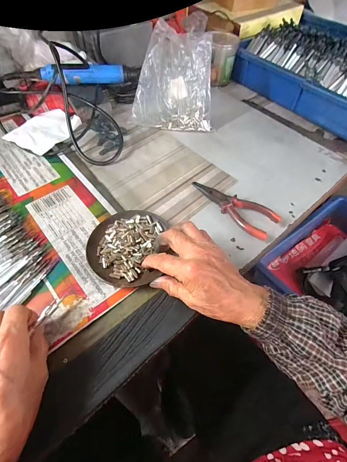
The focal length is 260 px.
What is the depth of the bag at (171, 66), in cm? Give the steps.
Edges: (162, 18), (163, 129)
True size across the line of sight ≈ 21.7 cm
Size in the image = √((163 − 162)² + (129 − 18)²) = 111 px
Depth = focal length × true size / size in the image = 260 × 21.7 / 111 = 50.8 cm
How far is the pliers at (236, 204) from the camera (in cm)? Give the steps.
Edges: (192, 184), (268, 235)
True size across the line of sight ≈ 14.4 cm
Size in the image = √((268 − 192)² + (235 − 184)²) = 92 px
Depth = focal length × true size / size in the image = 260 × 14.4 / 92 = 40.7 cm
